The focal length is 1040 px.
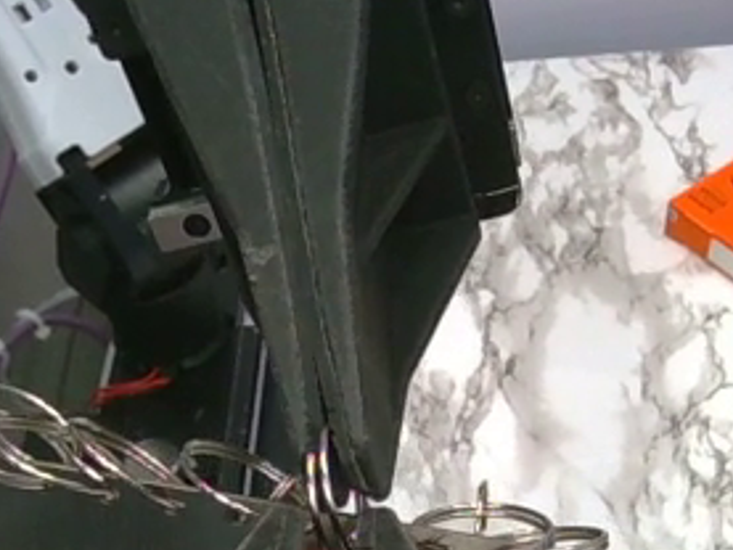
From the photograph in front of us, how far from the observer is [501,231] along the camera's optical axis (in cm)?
63.7

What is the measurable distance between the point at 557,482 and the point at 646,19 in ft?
1.31

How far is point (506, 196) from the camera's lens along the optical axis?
21.5cm

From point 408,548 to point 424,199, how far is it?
0.10m

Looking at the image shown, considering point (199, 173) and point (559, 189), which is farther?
point (559, 189)

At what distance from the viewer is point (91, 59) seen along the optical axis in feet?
1.57

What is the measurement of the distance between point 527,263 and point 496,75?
41.8cm

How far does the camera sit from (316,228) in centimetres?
15.8

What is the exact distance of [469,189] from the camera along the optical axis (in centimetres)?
21.0

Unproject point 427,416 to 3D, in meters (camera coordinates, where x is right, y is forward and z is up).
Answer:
(0.032, 0.544, -0.075)

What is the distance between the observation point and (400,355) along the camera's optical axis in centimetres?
17.7

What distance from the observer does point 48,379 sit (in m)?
0.59

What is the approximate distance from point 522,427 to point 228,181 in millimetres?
394

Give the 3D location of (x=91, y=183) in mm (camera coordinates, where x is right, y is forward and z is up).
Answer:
(-124, 477, 40)

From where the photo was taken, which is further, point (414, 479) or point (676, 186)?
point (676, 186)

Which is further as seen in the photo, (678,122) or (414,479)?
(678,122)

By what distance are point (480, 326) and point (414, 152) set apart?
40.0 centimetres

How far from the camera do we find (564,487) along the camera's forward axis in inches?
19.78

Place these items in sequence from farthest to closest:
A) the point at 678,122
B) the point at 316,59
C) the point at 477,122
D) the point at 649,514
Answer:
1. the point at 678,122
2. the point at 649,514
3. the point at 477,122
4. the point at 316,59

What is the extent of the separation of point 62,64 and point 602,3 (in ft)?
1.40

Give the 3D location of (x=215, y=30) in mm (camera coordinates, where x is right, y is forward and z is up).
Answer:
(-23, 167, 38)

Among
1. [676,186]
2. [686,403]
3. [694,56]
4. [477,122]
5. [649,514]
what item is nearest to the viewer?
[477,122]

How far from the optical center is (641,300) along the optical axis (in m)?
0.58
